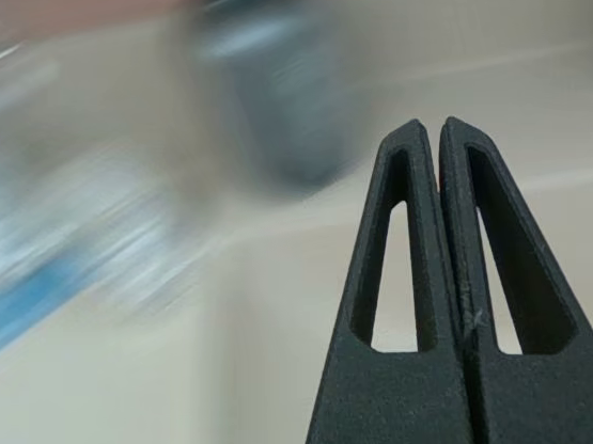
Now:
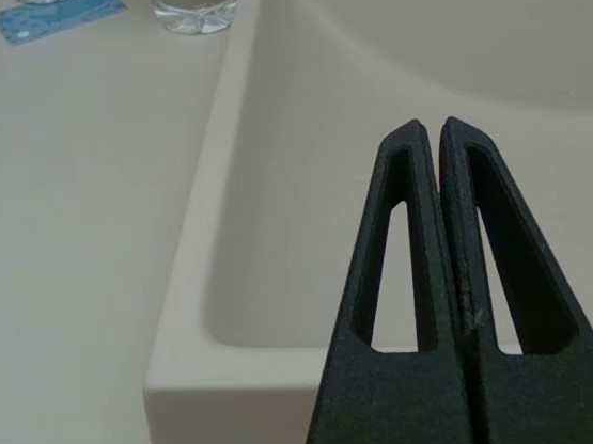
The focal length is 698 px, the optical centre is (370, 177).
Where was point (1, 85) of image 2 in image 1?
out of view
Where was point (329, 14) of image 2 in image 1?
[293, 284]
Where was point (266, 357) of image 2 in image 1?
out of view
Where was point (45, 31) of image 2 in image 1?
out of view
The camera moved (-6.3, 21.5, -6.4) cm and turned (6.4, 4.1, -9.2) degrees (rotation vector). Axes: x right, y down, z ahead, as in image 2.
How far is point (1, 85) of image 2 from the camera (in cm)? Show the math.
In image 1: out of view, so can't triangulate
Estimated depth ≈ 42.9 cm
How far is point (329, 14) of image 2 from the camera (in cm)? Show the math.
In image 1: (293, 284)
Lens distortion: small
Corrected for the turn = (293, 284) rotated by (-6.4, -4.1, 9.2) degrees = (217, 349)
Shift in y = 349 - 14 = 335 px
Pixels from centre = 349 - 177 = 172 px
Depth = (focal length * move down - pixels from centre * move ahead) / shift = (698 * 21.5 - 172 * (-6.4)) / 335 = (15007 - (-1100.8)) / 335 = 16107.8 / 335 = 48.1 cm
